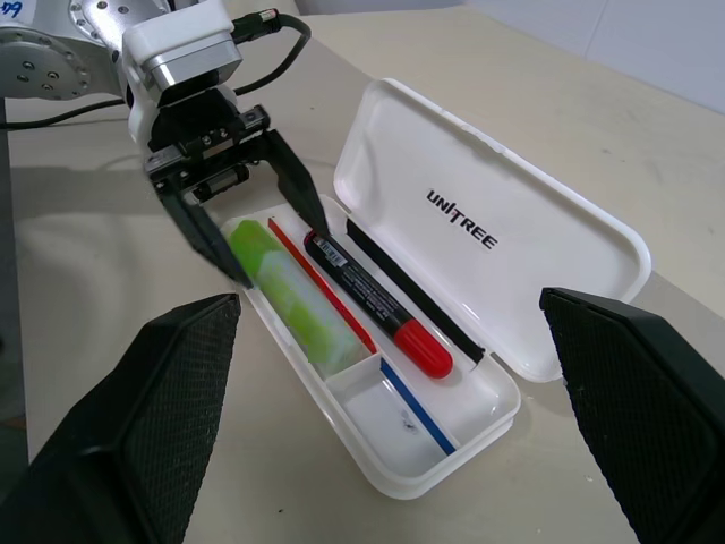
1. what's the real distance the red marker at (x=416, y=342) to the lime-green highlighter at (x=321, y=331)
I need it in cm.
Just about 4.9cm.
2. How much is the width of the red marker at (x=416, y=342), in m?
My estimate is 0.016m.
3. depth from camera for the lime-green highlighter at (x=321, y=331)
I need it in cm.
About 22.9cm from the camera.
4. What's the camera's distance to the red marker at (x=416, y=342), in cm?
About 23.0cm.
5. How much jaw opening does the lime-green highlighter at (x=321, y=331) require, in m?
About 0.026m.
